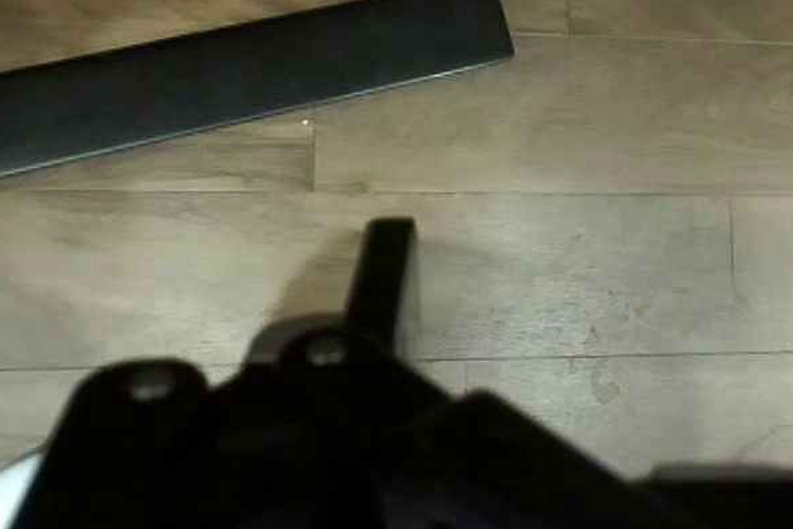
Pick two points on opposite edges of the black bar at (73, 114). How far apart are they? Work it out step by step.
Physical span ≈ 7.7 cm
Edge pixels: (61, 62), (83, 156)
Span in the image = √((83 − 61)² + (156 − 62)²) = 97 px
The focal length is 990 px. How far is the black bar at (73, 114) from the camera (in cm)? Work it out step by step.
Distance = focal length × physical span ÷ span in the image = 990 × 7.7 ÷ 97 = 78.6 cm
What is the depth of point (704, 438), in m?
0.92
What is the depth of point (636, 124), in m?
0.95
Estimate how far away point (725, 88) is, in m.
0.97
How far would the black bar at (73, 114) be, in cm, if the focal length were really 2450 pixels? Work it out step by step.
Distance = focal length × physical span ÷ span in the image = 2450 × 7.7 ÷ 97 = 194.5 cm
